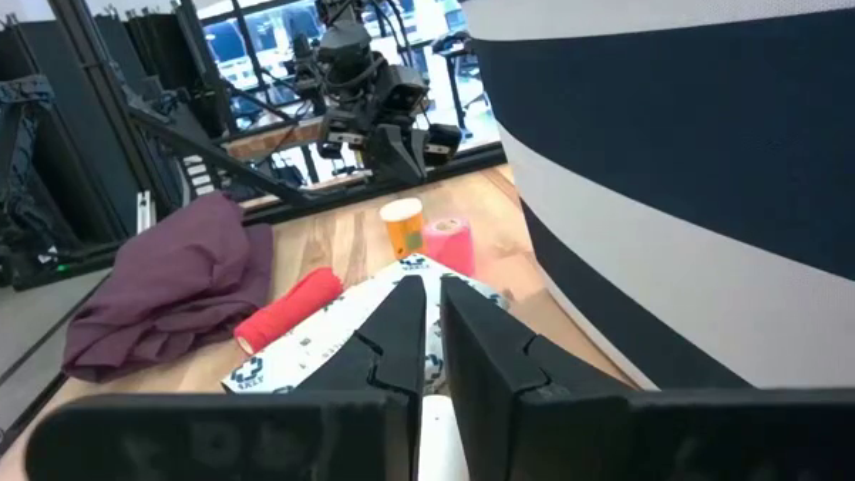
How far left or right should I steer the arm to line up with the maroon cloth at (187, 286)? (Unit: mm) Left 217 millimetres.
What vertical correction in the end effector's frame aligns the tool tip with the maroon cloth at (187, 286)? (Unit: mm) Down 158 millimetres.
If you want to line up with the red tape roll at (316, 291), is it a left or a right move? Left.
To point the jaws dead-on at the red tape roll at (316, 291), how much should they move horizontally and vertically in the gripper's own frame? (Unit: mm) Left 89 millimetres and down 159 millimetres.
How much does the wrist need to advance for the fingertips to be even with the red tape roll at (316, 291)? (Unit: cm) 29.8 centimetres.
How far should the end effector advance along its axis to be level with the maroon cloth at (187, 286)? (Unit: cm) 30.5 centimetres.
